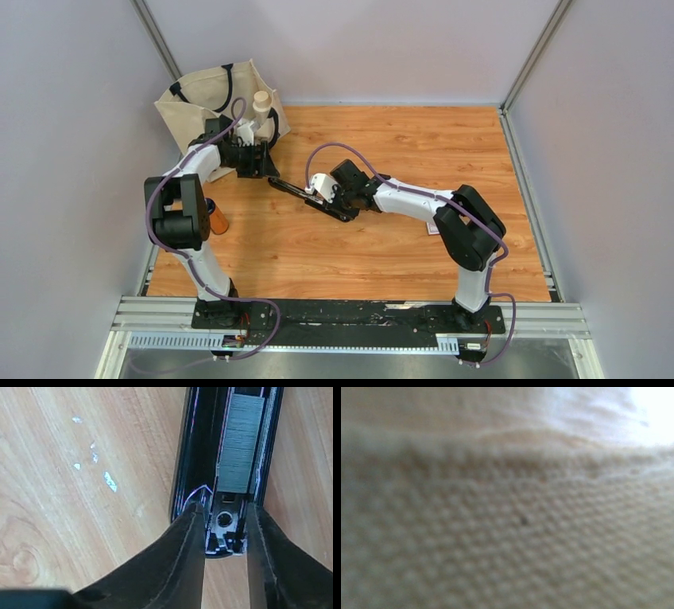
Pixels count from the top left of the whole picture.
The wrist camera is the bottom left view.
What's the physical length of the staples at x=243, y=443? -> ~3.6 cm
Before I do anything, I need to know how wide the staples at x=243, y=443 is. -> ~1.2 cm
